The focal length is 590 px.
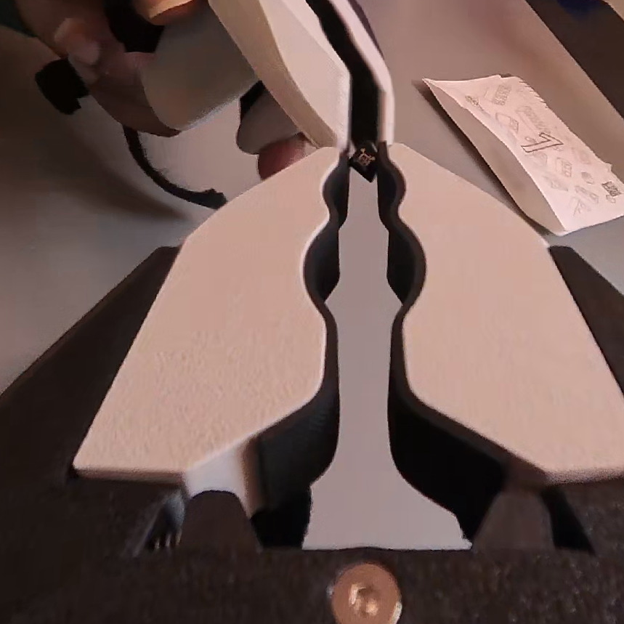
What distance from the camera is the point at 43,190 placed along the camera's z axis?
0.247 m

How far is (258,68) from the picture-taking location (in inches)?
5.44

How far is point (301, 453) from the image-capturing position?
0.252 ft

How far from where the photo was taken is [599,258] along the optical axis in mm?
326

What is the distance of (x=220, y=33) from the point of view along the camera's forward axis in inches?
6.07

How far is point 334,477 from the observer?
8.79 inches

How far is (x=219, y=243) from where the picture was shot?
0.322 feet

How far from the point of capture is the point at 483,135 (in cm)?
33.6
